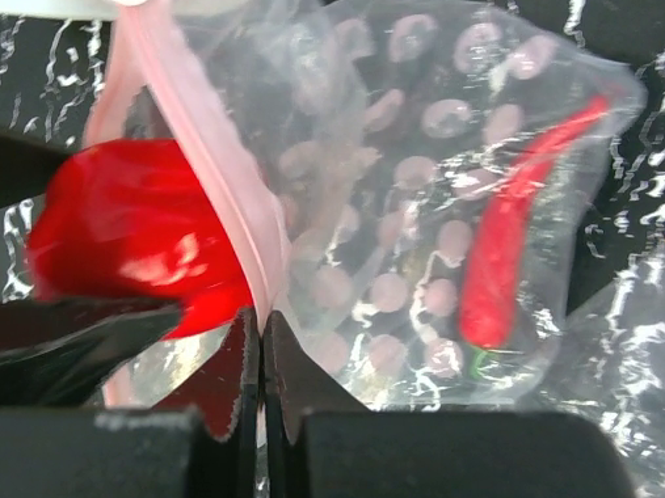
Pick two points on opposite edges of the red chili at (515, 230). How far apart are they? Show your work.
Physical size ≈ 15.4 cm
Endpoints: (468, 340), (561, 124)
Apparent size = √((561 - 468)² + (340 - 124)²) = 235 px
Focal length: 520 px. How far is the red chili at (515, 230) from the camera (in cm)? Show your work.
Distance from the camera = focal length × physical size / apparent size = 520 × 15.4 / 235 = 34.1 cm
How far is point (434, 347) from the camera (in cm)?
35.4
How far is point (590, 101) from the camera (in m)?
0.327
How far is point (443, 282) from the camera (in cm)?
35.1
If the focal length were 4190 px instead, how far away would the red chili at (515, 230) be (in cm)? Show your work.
Distance from the camera = focal length × physical size / apparent size = 4190 × 15.4 / 235 = 274.6 cm
